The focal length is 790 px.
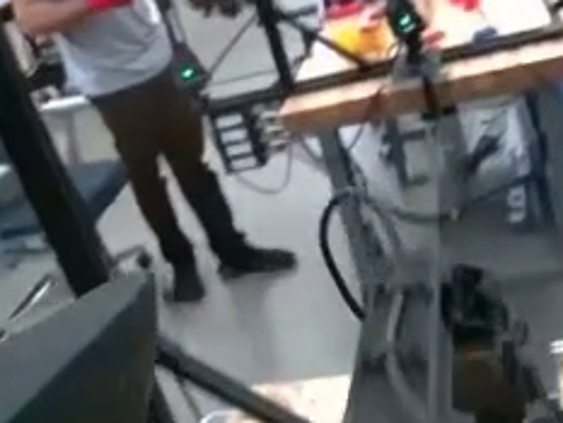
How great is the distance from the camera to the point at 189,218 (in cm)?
328.5

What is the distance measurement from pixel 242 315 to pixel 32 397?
108.98 inches

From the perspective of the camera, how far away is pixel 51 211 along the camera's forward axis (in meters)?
0.757

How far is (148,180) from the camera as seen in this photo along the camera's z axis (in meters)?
2.845

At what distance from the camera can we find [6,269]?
151.67 inches

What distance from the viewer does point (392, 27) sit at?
201.8 centimetres

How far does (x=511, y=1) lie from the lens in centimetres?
229.7

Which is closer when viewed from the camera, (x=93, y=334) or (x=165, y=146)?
(x=93, y=334)

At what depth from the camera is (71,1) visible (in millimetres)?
2329

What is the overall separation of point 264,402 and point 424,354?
460 mm

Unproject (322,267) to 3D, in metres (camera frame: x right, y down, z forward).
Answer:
(0.154, 0.203, 2.938)

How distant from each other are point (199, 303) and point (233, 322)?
236 millimetres

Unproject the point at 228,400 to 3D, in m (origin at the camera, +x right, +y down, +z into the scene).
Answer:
(-0.055, 0.196, 0.836)

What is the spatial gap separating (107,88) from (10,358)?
2592 mm

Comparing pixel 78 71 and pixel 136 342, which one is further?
pixel 78 71

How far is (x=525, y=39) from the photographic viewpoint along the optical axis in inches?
77.85

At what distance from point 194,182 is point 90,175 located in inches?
17.75

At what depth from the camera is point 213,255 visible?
308.4 centimetres

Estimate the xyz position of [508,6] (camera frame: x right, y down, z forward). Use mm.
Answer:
(674, -610, 2280)

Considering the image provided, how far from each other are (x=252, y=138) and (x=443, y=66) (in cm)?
57.0
